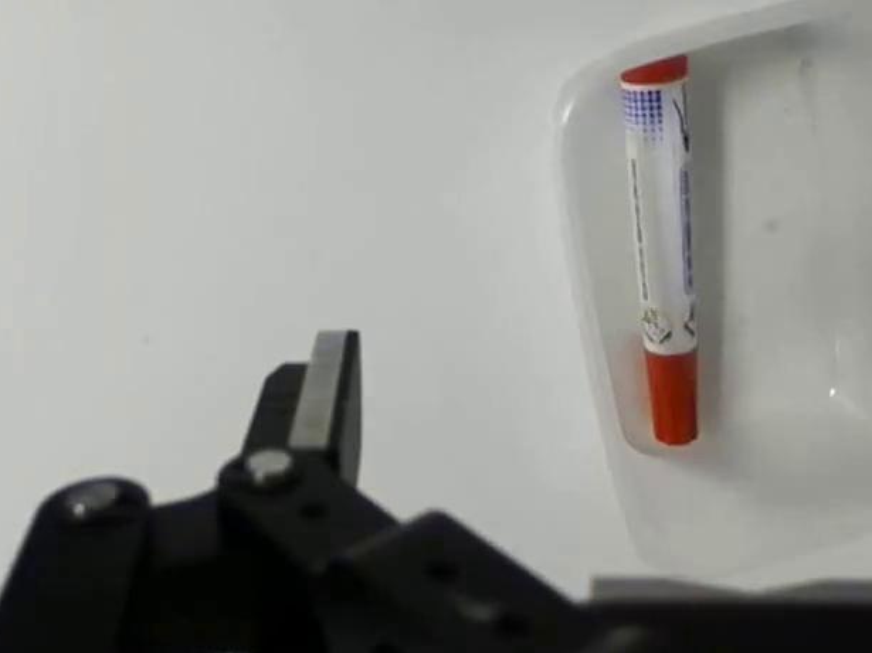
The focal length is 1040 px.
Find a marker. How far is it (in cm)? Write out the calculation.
Position in the image: (664, 223)
Edges: (653, 61), (668, 446)
Span in pixels = √((668 - 653)² + (446 - 61)²) = 385 px
Physical span ≈ 12.5 cm
Distance from the camera = focal length × physical span / span in pixels = 1040 × 12.5 / 385 = 33.8 cm
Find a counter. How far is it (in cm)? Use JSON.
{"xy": [216, 95], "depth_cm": 29.8}
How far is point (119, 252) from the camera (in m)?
0.31
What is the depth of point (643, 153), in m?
0.31
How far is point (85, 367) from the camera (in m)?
0.32
